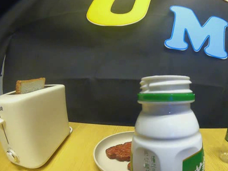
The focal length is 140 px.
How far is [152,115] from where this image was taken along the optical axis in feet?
0.264

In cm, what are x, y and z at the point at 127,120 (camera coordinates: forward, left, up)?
(54.2, -5.1, -15.5)

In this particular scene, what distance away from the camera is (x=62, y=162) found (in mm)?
254

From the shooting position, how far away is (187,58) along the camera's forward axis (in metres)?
0.550

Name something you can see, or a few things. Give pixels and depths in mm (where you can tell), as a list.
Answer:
- white juice bottle (167, 150): 66 mm
- white toaster (31, 126)
- white plate (104, 157): 261 mm

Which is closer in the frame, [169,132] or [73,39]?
[169,132]

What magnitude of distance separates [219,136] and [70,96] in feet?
1.867

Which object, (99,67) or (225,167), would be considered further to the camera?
(99,67)

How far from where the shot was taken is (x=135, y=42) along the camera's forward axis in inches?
21.96

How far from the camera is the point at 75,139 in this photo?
0.358 meters

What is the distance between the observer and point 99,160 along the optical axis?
244 mm

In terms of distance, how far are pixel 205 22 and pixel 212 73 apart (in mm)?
326

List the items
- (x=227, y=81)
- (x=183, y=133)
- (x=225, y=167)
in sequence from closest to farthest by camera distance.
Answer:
(x=183, y=133), (x=225, y=167), (x=227, y=81)

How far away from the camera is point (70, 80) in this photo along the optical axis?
1.832 ft

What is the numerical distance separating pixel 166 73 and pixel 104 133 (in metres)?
0.355

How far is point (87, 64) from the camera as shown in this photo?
558 mm

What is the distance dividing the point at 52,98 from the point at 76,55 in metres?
0.308

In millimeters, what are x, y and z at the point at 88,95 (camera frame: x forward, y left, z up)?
(552, 100, -38)
